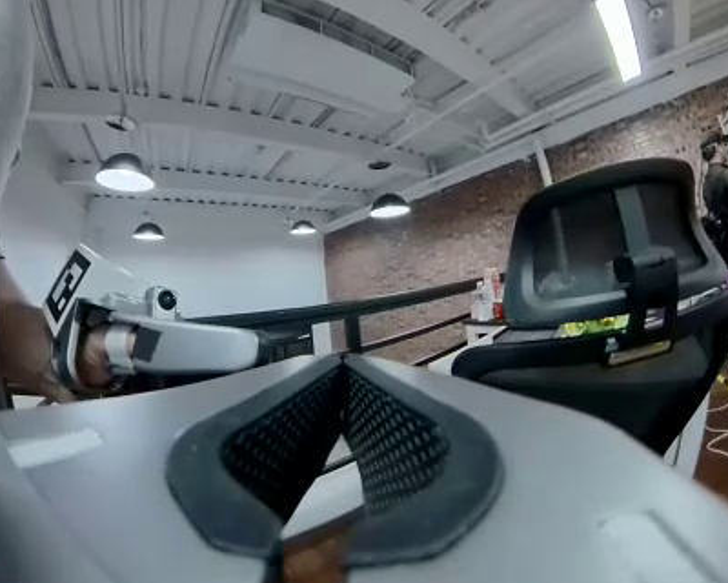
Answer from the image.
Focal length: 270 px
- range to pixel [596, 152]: 241 centimetres
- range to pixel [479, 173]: 370 centimetres
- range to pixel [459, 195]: 410 centimetres
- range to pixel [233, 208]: 533 centimetres
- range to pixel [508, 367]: 40 centimetres
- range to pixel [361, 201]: 565 centimetres
